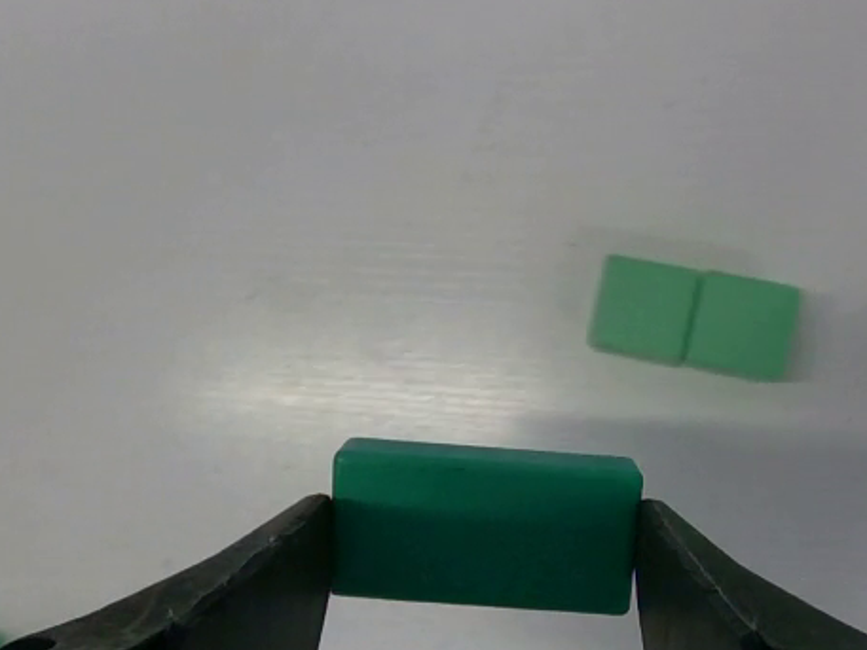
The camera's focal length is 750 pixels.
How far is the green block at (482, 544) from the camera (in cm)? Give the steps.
Actual size ~ 3.1 cm
Edge pixels: (478, 603), (489, 450)
Size in the image = sqrt((489 - 478)**2 + (603 - 450)**2) = 153 px
Distance = focal length * actual size / size in the image = 750 * 3.1 / 153 = 15.2 cm
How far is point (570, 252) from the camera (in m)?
0.265
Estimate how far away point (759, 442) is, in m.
0.256
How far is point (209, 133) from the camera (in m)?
0.284
